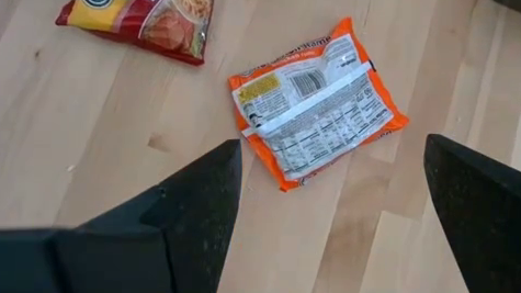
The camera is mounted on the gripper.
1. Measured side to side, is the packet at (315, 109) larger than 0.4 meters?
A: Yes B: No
B
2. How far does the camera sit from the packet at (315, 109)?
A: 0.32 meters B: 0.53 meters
A
